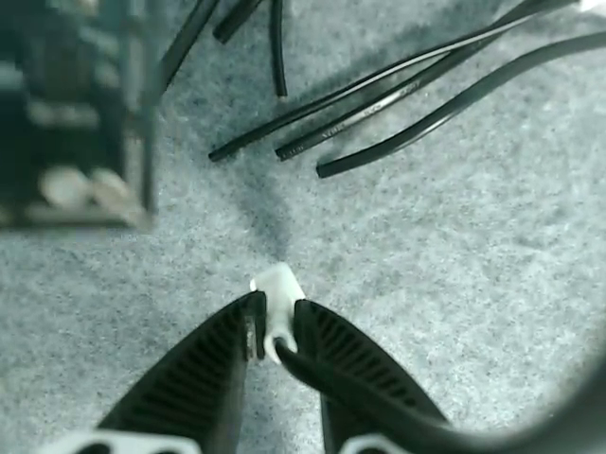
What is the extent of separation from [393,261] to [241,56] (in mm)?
98

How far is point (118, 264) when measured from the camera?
0.171m

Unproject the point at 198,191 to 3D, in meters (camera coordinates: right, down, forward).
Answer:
(-0.045, -0.014, 0.166)

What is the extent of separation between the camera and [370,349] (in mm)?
102

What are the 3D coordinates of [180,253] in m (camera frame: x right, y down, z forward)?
(-0.054, 0.011, 0.171)

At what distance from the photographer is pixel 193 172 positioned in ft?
0.539

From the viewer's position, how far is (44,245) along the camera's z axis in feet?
0.550

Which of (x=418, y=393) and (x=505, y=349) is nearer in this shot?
(x=418, y=393)

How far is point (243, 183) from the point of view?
6.54 inches

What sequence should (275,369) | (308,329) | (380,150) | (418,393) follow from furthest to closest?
(275,369)
(380,150)
(308,329)
(418,393)

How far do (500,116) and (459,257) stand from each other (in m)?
0.057

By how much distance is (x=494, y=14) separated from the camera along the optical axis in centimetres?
15.7

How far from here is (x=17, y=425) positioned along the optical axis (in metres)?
0.183

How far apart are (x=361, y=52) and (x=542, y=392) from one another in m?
0.166

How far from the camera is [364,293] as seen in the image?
0.584ft

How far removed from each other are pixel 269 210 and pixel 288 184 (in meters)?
0.013

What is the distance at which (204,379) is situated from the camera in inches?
3.66

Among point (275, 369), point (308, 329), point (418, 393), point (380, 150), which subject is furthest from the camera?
point (275, 369)

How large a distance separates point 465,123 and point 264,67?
0.259 ft

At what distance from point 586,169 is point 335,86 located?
0.106m

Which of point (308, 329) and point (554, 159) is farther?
point (554, 159)

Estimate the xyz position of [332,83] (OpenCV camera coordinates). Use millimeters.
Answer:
(6, -54, 159)

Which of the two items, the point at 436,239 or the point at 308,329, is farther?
the point at 436,239
